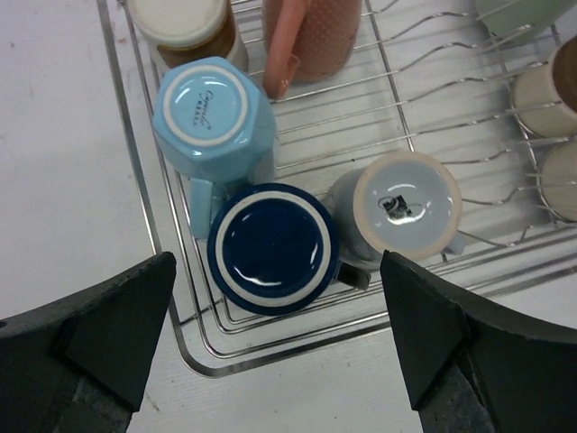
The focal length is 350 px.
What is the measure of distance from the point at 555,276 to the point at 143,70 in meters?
0.442

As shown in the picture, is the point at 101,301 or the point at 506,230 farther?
the point at 506,230

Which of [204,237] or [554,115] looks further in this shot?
[554,115]

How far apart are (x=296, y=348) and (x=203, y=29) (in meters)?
0.263

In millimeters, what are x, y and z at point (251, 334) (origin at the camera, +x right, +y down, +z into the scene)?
(-38, 103, 316)

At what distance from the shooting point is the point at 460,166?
338 mm

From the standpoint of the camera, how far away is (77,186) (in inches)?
12.62

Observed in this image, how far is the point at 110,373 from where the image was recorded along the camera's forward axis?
0.313 ft

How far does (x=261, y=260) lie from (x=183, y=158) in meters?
0.075

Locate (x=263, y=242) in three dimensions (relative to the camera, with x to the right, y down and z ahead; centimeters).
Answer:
(-1.8, 1.4, 21.3)

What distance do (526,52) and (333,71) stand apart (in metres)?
0.211

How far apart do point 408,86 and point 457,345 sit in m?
0.315

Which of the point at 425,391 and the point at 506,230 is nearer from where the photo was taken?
the point at 425,391

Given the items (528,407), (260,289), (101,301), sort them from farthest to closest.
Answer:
(260,289) > (101,301) > (528,407)

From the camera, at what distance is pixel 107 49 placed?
33.4cm

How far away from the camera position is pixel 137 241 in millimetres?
318

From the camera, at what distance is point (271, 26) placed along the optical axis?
0.262 m

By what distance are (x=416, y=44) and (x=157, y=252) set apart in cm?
32.0

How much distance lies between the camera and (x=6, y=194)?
12.47 inches

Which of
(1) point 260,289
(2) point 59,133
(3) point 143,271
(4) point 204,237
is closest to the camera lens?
(3) point 143,271

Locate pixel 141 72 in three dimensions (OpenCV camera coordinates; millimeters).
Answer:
(-145, -140, 333)

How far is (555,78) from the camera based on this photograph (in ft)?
0.888

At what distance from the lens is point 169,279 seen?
141 millimetres
